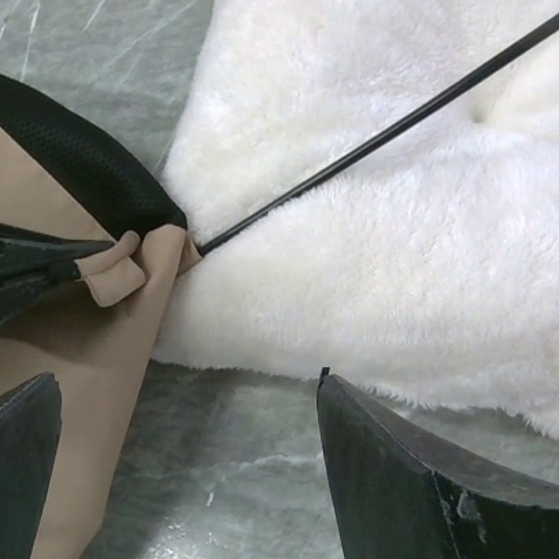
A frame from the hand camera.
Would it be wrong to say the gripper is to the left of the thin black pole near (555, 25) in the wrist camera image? No.
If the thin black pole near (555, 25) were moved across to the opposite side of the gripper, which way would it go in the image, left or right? Left.
